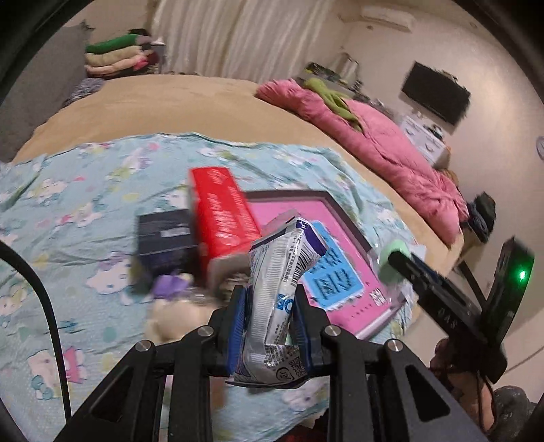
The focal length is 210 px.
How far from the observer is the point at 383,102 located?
193.6 cm

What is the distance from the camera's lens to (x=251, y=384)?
9.4 centimetres

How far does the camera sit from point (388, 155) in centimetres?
74.1

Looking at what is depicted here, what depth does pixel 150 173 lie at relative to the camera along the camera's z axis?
0.377 m

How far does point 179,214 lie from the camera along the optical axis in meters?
0.257

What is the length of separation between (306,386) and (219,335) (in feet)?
0.690

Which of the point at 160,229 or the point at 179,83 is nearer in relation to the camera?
the point at 160,229

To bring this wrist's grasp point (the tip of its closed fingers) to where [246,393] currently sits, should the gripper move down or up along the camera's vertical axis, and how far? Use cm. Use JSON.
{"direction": "down", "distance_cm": 14.0}

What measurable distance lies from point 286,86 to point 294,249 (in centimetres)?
117.0

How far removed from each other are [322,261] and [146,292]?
279mm

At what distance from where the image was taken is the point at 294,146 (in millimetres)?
662

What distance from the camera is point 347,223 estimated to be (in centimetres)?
42.3

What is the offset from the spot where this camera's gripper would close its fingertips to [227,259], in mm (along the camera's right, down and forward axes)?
(-43, -13, 77)

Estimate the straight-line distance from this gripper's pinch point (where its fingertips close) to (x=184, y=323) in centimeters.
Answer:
8.5

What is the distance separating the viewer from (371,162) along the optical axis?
2.482 feet

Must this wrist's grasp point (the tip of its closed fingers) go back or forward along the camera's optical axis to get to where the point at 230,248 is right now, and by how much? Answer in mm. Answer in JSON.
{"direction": "forward", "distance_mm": 83}

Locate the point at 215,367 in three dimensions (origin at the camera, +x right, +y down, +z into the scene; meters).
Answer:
(-0.020, 0.047, 0.064)

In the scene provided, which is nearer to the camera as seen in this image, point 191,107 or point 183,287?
point 183,287

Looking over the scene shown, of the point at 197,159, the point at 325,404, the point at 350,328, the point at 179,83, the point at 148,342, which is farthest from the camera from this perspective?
the point at 179,83

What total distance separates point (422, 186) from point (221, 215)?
0.857 meters

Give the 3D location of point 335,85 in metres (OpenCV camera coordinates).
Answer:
(0.878, -2.044, 2.163)

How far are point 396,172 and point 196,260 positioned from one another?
32.04 inches

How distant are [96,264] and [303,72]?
136.16 inches

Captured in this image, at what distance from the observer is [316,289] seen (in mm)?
311

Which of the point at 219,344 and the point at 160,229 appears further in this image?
the point at 160,229

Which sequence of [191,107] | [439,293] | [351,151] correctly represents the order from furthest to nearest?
[351,151] > [191,107] > [439,293]

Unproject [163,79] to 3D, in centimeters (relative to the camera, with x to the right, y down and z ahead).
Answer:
(-71.3, -105.7, 95.4)
